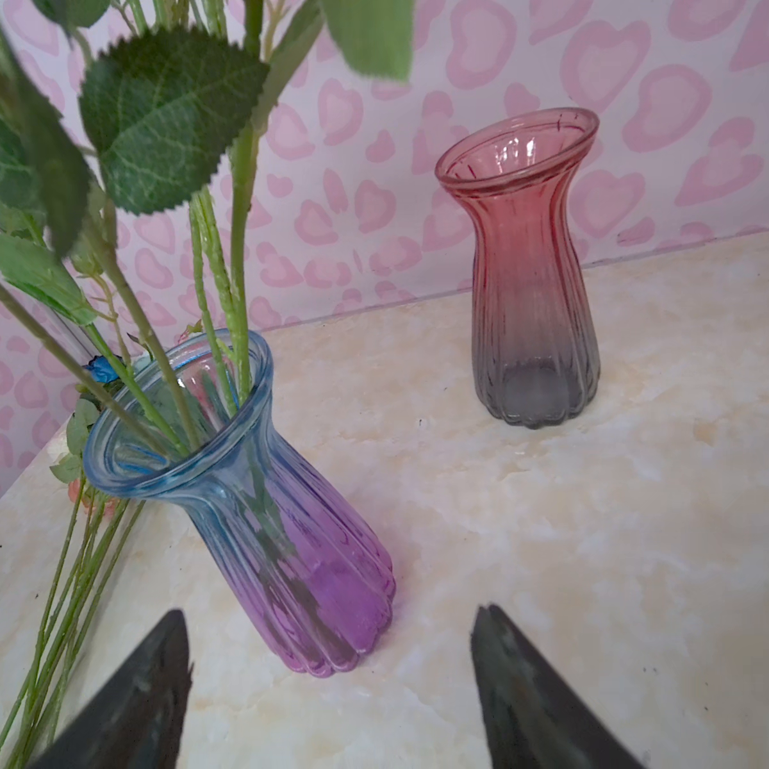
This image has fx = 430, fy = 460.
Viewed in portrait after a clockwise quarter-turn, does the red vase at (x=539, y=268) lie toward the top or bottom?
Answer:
Bottom
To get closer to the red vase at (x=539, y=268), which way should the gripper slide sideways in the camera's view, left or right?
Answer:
Right
